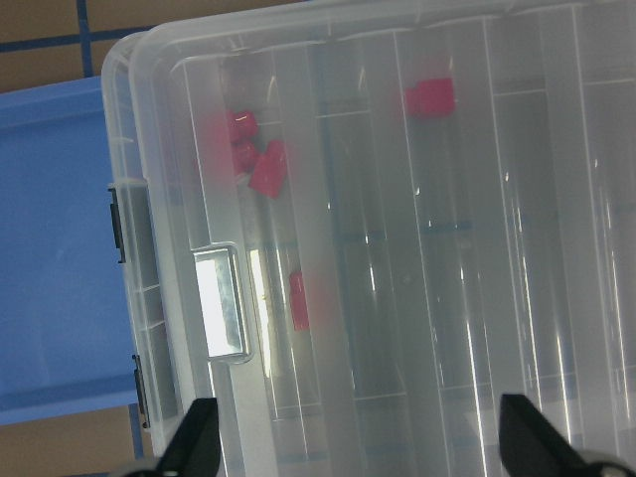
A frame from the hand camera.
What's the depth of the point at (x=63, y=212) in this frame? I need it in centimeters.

Approximately 48.2 cm.

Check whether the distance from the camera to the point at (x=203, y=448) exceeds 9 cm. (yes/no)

Yes.

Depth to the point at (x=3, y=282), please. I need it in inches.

Approximately 19.2 in.

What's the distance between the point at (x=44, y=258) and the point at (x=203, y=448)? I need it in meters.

Approximately 0.443 m.

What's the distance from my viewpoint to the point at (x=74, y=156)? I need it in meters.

Approximately 0.479 m.

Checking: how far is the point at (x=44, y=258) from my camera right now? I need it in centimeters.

Approximately 48.5 cm.

